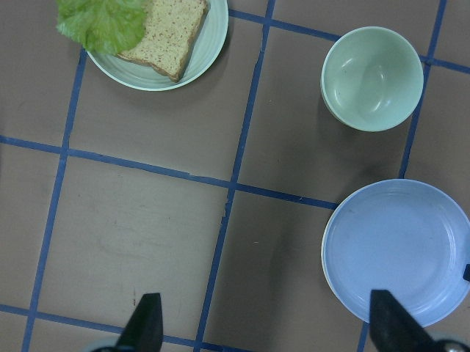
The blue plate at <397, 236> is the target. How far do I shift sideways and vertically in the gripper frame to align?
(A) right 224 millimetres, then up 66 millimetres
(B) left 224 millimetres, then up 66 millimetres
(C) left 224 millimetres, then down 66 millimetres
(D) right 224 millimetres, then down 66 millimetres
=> (D) right 224 millimetres, then down 66 millimetres
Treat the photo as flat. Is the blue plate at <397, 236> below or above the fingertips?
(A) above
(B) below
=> (A) above
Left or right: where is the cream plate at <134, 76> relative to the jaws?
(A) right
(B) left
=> (B) left
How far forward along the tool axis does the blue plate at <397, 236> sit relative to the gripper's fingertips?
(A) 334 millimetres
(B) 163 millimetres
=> (A) 334 millimetres
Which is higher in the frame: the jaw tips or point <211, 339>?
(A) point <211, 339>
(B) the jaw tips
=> (B) the jaw tips
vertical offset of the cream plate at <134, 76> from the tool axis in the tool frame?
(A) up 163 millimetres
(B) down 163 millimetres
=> (A) up 163 millimetres
